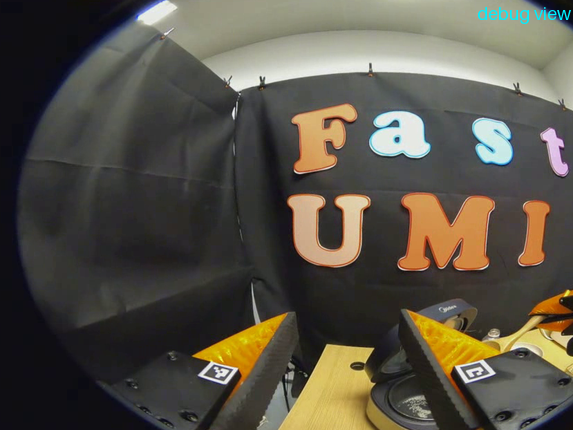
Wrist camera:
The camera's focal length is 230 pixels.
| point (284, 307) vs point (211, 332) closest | point (211, 332) |
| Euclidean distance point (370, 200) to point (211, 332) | 0.797 m |
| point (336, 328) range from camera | 0.818 m |
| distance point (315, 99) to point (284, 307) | 1.093 m |
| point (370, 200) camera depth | 0.733 m |
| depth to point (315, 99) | 0.864 m |
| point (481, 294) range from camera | 0.517 m |
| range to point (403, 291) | 0.665 m |
